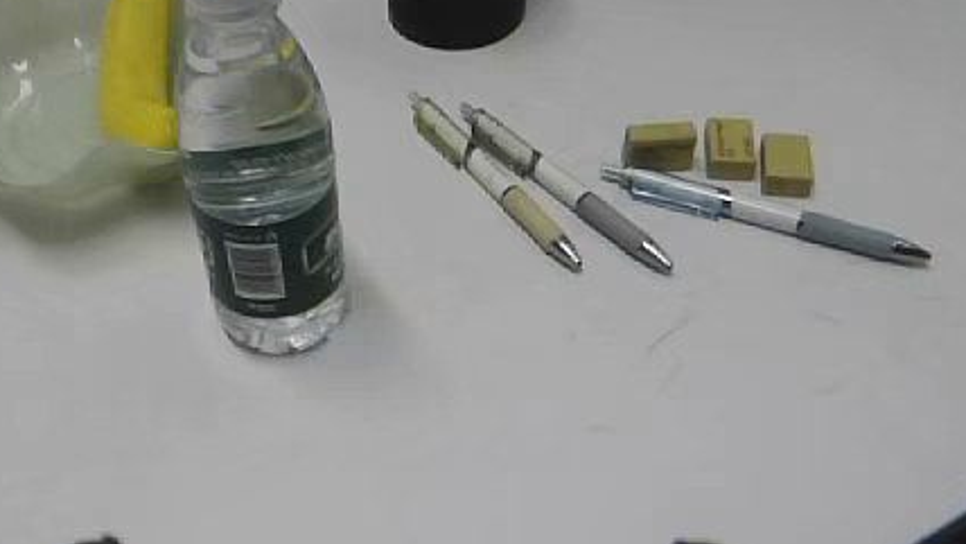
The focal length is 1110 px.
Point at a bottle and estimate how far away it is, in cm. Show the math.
Location: (256, 138)
Edge pixels: (184, 150), (330, 135)
Span in pixels = √((330 − 184)² + (150 − 135)²) = 147 px
True span ≈ 5.4 cm
Depth = focal length × true span / span in pixels = 1110 × 5.4 / 147 = 40.8 cm
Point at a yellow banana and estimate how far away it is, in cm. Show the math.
Location: (141, 116)
Edge pixels: (106, 23), (169, 22)
Span in pixels = √((169 − 106)² + (23 − 22)²) = 63 px
True span ≈ 3.2 cm
Depth = focal length × true span / span in pixels = 1110 × 3.2 / 63 = 56.4 cm
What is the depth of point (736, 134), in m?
0.53
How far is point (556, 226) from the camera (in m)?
0.50
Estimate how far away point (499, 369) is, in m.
0.46
